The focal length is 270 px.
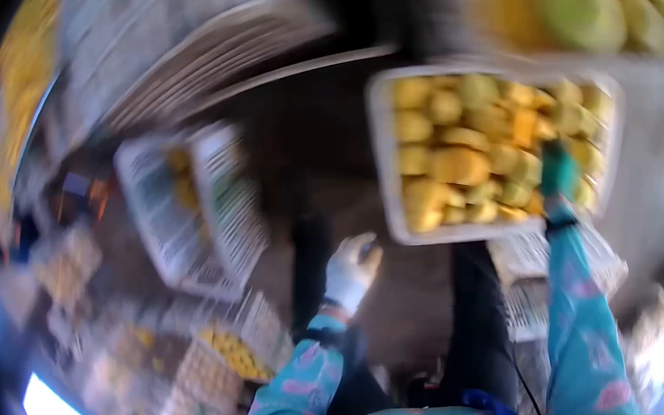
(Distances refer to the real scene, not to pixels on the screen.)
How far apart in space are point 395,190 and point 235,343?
100.1 cm

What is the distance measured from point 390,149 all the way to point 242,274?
2.038 feet

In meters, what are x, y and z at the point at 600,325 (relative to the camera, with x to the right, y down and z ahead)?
(0.304, 0.141, 0.167)

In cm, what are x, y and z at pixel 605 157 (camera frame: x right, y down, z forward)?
(59.2, -11.7, 34.8)

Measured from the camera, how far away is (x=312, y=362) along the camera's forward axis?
34.2 centimetres

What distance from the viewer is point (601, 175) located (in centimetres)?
36.8

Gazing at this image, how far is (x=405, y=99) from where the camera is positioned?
41.6 centimetres

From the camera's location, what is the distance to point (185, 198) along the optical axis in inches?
34.67

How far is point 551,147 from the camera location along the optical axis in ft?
1.029

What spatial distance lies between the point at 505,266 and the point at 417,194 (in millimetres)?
354

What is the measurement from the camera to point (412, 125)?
43.5cm

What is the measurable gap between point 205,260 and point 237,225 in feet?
0.962

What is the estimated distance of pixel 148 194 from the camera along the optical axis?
755 millimetres

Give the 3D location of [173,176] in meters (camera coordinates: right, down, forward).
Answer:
(-0.562, -0.107, 0.818)

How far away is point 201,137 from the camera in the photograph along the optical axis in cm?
59.4

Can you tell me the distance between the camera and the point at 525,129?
1.257 ft

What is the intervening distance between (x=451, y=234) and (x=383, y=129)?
279mm

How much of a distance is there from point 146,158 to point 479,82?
0.924 metres
